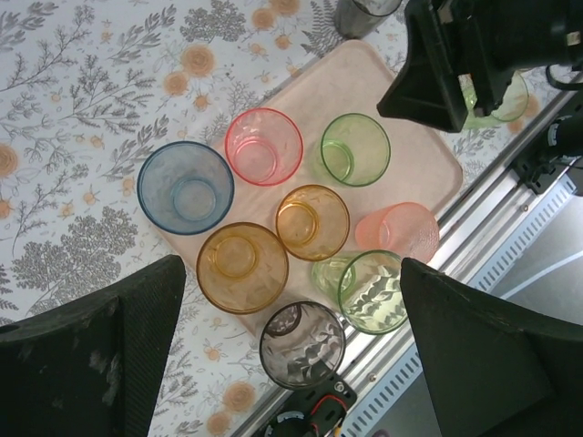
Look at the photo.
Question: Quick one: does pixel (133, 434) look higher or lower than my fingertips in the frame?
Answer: Lower.

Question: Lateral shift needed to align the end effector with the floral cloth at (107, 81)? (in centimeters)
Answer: 22.6 cm left.

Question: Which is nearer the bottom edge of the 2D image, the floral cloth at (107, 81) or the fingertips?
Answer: The fingertips.

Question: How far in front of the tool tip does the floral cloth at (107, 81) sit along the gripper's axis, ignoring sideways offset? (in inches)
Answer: Around 12.8 in.

